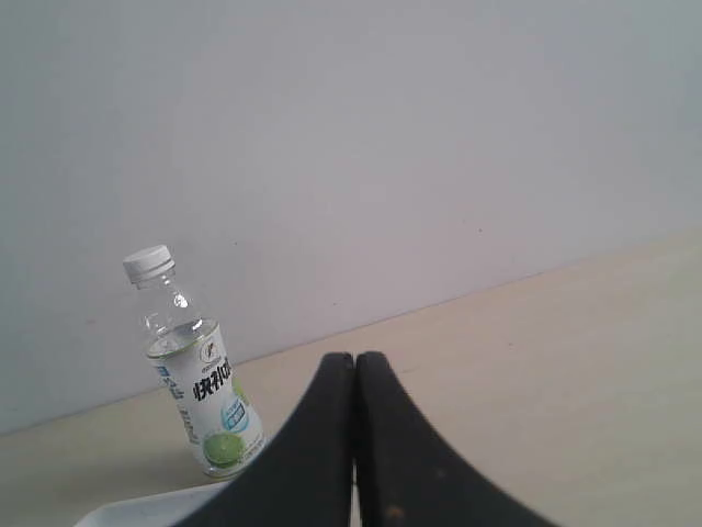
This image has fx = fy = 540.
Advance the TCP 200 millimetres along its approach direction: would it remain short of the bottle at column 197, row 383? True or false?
true
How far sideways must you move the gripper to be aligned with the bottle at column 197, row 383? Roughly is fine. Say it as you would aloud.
one hundred twenty-nine millimetres left
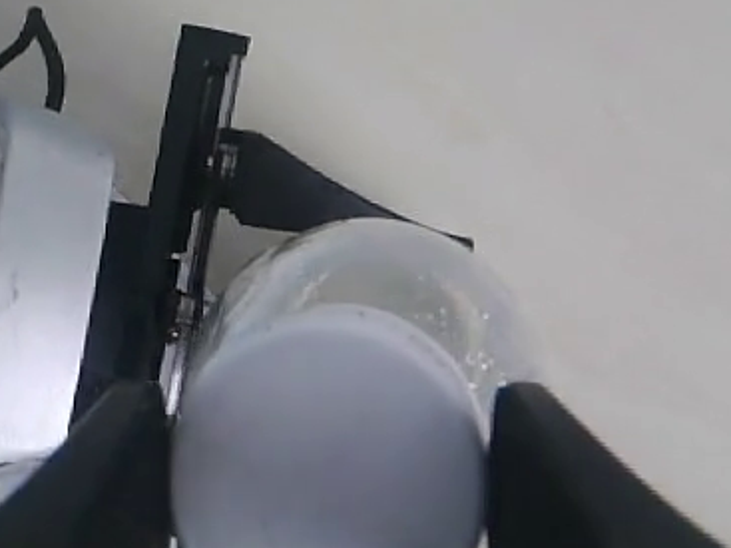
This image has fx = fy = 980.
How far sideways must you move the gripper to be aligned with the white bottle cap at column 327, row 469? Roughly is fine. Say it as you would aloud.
one millimetre left
